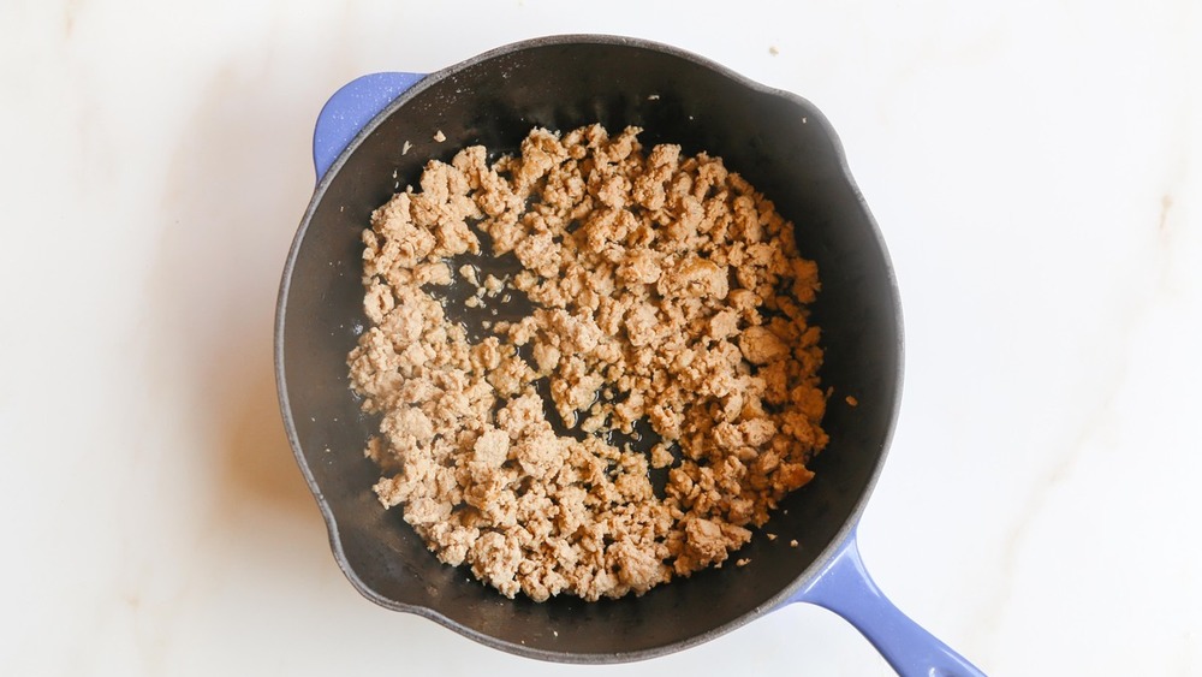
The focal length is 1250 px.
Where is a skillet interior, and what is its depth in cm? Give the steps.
Pixel: (503, 123)
Opposite edges: (344, 565), (815, 113)
Apparent size = sqrt((815 - 344)^2 + (565 - 113)^2) = 653 px
Real size: about 27.0 cm
Distance from the camera = focal length * real size / apparent size = 1250 * 27.0 / 653 = 51.7 cm
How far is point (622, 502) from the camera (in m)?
0.535
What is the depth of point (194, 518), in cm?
53.8
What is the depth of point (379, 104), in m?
0.490
